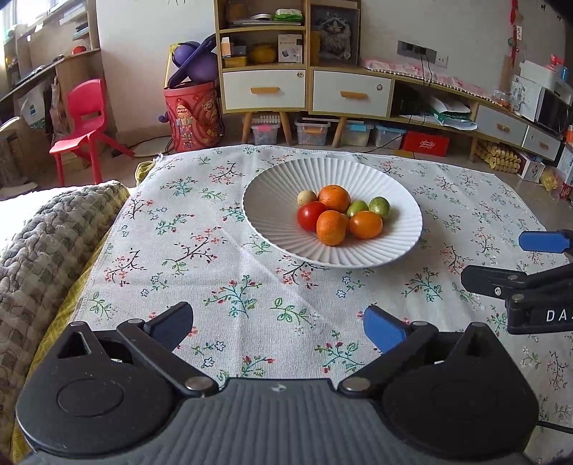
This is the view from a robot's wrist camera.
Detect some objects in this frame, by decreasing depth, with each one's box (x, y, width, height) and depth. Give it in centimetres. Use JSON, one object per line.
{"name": "clear plastic storage box", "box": [341, 124, 33, 23], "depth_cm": 122.2}
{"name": "clear plastic storage box", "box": [251, 124, 30, 21], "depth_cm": 122.1}
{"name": "clear plastic storage box", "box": [375, 125, 31, 25], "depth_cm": 121.7}
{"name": "clear plastic storage box", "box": [295, 120, 36, 26], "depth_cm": 121.6}
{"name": "red box", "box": [402, 131, 47, 26], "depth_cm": 120.7}
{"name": "red bucket", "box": [164, 81, 58, 71], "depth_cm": 110.2}
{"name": "framed cat picture", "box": [310, 0, 50, 65], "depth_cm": 95.4}
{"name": "red plastic chair", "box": [50, 79, 84, 107], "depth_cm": 95.2}
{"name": "beige round fruit", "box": [297, 190, 20, 17], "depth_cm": 31.8}
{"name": "white fluted plate", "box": [242, 158, 180, 111], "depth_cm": 31.5}
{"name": "orange fruit", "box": [318, 185, 33, 28], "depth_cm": 30.9}
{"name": "green fruit", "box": [346, 200, 23, 18], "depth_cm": 30.6}
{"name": "red tomato", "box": [297, 202, 30, 30], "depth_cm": 29.3}
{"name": "green fruit", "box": [368, 197, 23, 22], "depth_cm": 28.9}
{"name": "orange fruit", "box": [348, 211, 35, 28], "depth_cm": 27.5}
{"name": "orange fruit", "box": [316, 210, 32, 36], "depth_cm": 26.4}

